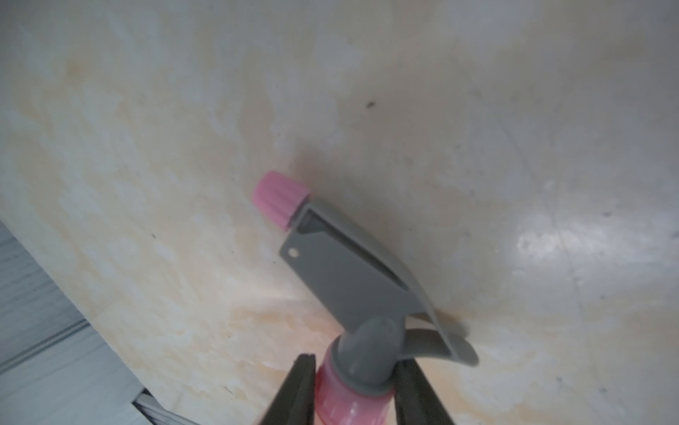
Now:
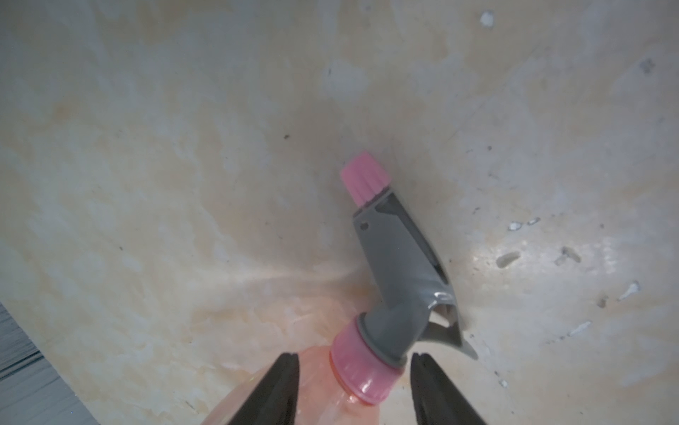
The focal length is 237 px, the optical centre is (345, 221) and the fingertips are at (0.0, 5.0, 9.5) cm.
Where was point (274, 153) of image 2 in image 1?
[348, 129]
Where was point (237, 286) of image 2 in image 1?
[284, 289]
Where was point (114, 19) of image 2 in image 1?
out of view
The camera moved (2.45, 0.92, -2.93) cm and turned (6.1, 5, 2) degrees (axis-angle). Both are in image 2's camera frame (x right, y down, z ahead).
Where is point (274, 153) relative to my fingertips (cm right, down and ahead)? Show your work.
In image 1: (348, 129)
Lens distortion: small
Without the rotation = (348, 129) rotated by (-6.1, -5, -2) degrees = (325, 157)
Parallax in x = 325 - 274 = 51 px
Pixels from centre = 325 - 345 = -20 px
Depth = (focal length · move right - pixels from centre · move ahead) / parallax = (237 · 2.45 - (-20) · (-2.93)) / 51 = (580.65 - 58.6) / 51 = 522.05 / 51 = 10.2 cm
Right of the camera ≈ -3.0 cm
Down from the camera ≈ -2.7 cm
Offset = (right, down, depth) - fingertips = (-3.0, -2.7, 10.2) - (0.0, 5.0, 9.5) = (-3.0, -7.7, 0.7) cm
Between the fingers? no
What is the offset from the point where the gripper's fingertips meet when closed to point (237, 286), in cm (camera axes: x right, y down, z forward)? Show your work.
In image 1: (284, 289)
Lens distortion: small
Without the rotation = (284, 289) rotated by (-6.1, -5, -2) degrees = (262, 322)
Parallax in y = 322 - 286 = 36 px
Pixels from centre = 322 - 221 = 101 px
Depth = (focal length · move down - pixels from centre · move ahead) / parallax = (237 · 0.92 - 101 · (-2.93)) / 36 = (218.04 - (-295.93)) / 36 = 513.97 / 36 = 14.3 cm
Right of the camera ≈ -6.5 cm
Down from the camera ≈ 3.7 cm
Offset = (right, down, depth) - fingertips = (-6.5, 3.7, 14.3) - (0.0, 5.0, 9.5) = (-6.5, -1.3, 4.8) cm
Between the fingers? no
